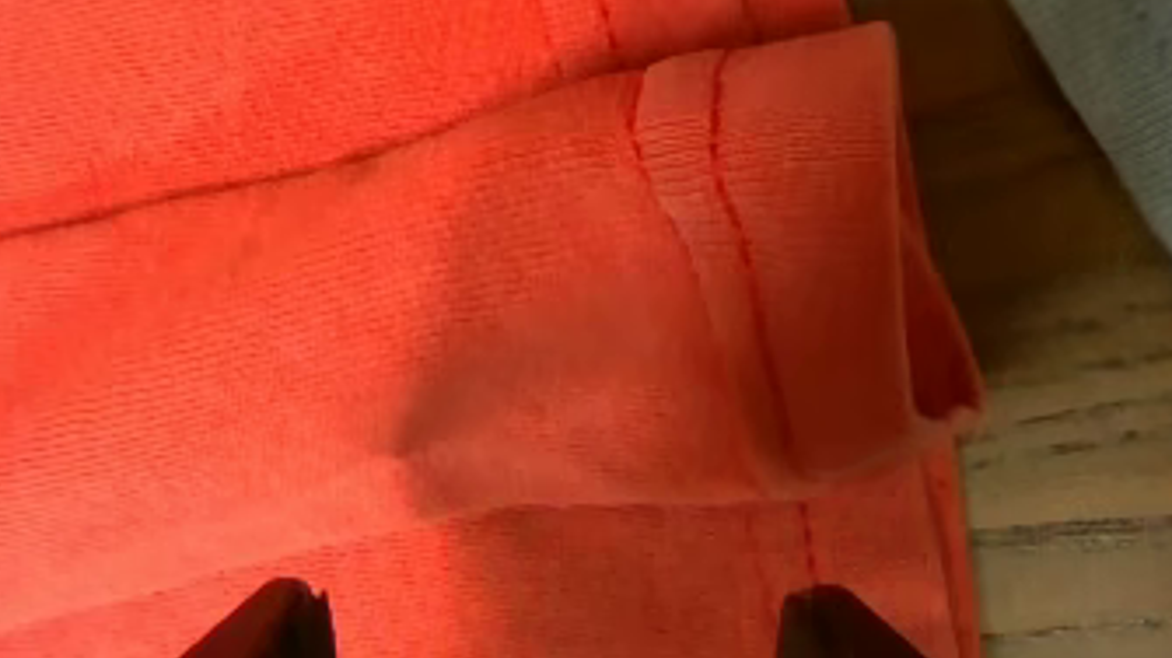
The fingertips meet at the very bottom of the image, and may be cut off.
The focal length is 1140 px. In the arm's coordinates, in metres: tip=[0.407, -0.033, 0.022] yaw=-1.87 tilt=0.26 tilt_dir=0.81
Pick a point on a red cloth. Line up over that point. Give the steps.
Red cloth: at (106, 243)
Spot straight below the gripper: (595, 514)
Gap right in the picture ≈ -0.058 m
Gap up in the picture ≈ 0.021 m
Picture right, in the arm's axes = (cos(yaw), sin(yaw)) = (cos(-1.87), sin(-1.87)) = (-0.295, -0.956)
Picture up, in the arm's axes = (-sin(yaw), cos(yaw)) = (0.956, -0.295)
Move = gap right × picture right + gap up × picture up = -0.058 × (-0.295, -0.956) + 0.021 × (0.956, -0.295) = (0.037, 0.049) m
New position = tip + move = (0.407, -0.033) + (0.037, 0.049) = (0.444, 0.016) m
Length of the move = √(0.037² + 0.049²) = 0.061 m
Lined up already (within 0.02 m)? 0.061 ≥ 0.02, so no
